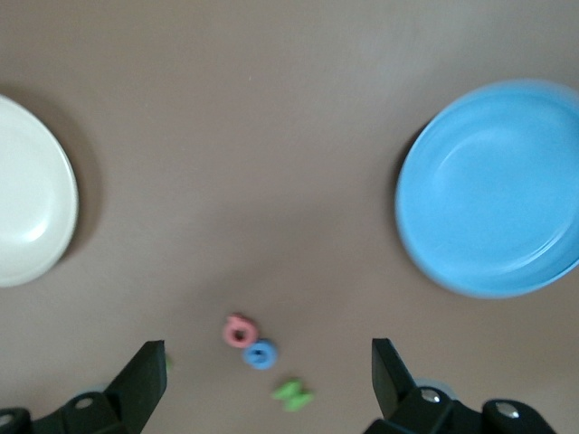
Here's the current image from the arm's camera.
What planar nudge makes the fingers point straight at the cream plate near column 28, row 208? I need it in cm. Tell me briefly.
Shift it 27.0 cm to the left and 4.6 cm up.
Sideways move to line up with the blue plate near column 493, row 190, please. I need it in cm. Tell me briefly.
Around 21.2 cm to the right.
Estimate the camera's range to the cream plate near column 28, row 208. I need it in cm. Tell me briefly.
Depth: 37.3 cm.
find the forward offset of the blue plate near column 493, row 190 from the fingertips along the tool axis
I need it in cm. Tell me briefly.
That'd be 18.7 cm.
